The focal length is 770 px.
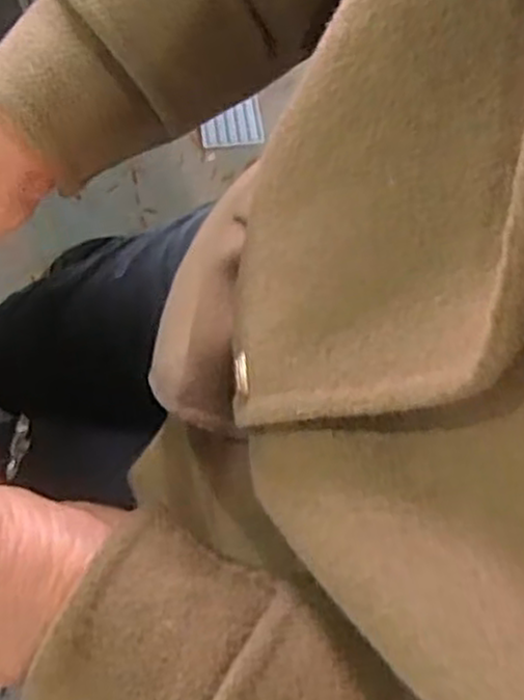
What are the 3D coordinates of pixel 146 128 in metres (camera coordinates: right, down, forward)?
(-0.045, -0.087, 0.287)

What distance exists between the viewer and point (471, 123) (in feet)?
0.632

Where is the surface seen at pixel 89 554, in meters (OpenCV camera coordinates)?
(-0.055, 0.060, 0.258)

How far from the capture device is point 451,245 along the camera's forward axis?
0.205m

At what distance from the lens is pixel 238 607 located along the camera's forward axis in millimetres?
266

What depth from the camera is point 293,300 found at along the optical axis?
0.242 meters

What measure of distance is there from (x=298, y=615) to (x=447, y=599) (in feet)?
0.222

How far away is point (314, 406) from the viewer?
9.28 inches

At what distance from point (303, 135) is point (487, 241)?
2.52 inches

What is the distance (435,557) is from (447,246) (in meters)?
0.078

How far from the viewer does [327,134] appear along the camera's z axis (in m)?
0.220

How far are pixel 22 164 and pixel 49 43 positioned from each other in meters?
0.046

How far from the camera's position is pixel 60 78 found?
0.253 metres

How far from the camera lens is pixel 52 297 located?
610mm

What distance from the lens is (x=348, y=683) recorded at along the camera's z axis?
0.832 feet

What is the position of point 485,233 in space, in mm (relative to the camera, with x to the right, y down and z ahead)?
(56, -31, 198)

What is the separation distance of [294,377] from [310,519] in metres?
0.041

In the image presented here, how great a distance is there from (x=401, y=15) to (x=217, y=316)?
221mm

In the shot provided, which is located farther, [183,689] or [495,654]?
[183,689]
